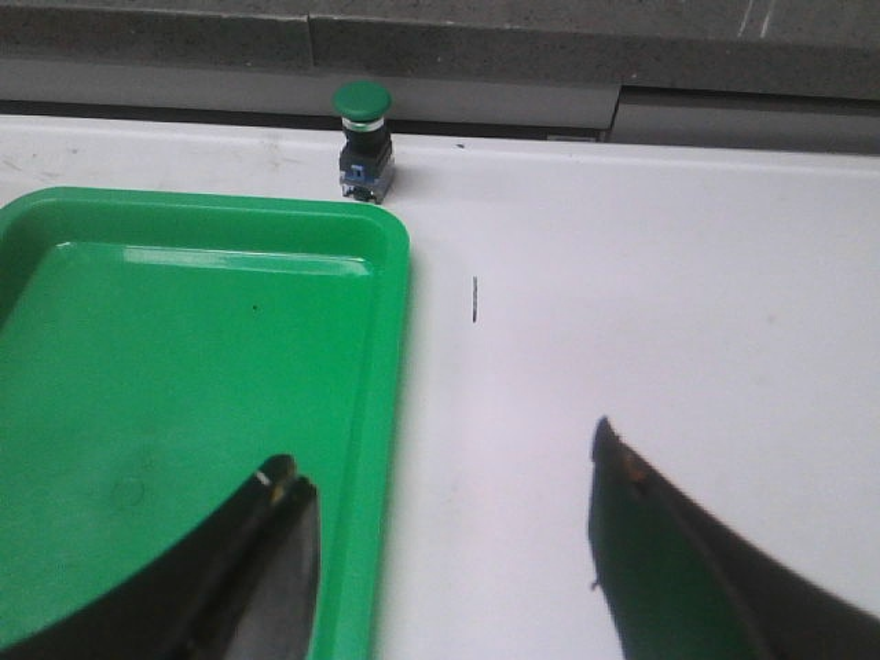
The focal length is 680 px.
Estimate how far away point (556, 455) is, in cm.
36.6
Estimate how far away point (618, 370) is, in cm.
40.3
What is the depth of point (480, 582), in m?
0.322
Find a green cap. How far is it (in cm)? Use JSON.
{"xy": [362, 99], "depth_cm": 43.9}
